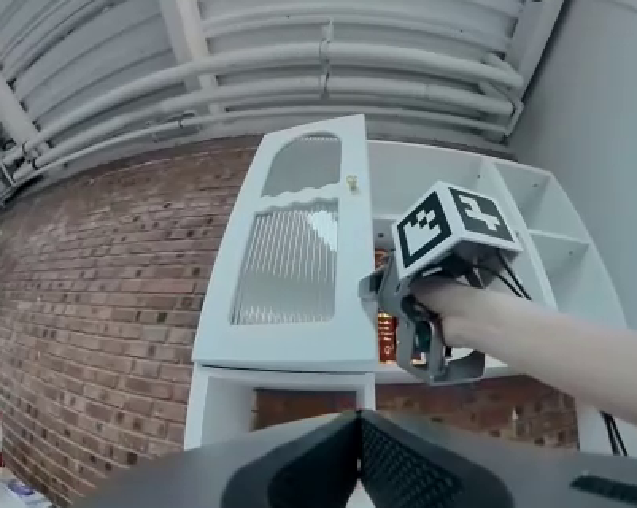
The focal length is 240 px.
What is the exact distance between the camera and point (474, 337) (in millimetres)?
155

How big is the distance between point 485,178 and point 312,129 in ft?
1.825

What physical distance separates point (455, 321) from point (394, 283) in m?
0.061

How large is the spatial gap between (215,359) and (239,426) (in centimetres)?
21.6

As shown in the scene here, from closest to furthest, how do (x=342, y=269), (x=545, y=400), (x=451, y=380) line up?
1. (x=451, y=380)
2. (x=342, y=269)
3. (x=545, y=400)

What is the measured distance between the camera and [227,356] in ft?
1.157

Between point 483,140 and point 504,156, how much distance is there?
170 mm

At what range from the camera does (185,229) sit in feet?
3.242

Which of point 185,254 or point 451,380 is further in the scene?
point 185,254

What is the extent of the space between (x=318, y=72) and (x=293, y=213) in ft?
3.502

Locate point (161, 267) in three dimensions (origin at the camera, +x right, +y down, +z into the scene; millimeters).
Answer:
(-622, 38, 886)

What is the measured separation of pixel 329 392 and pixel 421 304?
1.645 feet

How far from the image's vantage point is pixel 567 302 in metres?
0.506

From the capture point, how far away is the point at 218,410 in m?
0.362

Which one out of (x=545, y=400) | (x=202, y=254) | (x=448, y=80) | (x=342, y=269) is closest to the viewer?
(x=342, y=269)

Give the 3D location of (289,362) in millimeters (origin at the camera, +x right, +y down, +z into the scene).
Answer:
(-46, 161, 337)

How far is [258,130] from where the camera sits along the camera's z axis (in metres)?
1.400

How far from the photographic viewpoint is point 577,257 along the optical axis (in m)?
0.486

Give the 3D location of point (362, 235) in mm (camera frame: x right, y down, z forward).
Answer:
(85, -36, 459)

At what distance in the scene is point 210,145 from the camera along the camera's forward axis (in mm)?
1392

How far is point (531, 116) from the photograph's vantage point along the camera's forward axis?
1.022 m

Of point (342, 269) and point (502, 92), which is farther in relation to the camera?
point (502, 92)

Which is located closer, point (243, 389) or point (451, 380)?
point (451, 380)
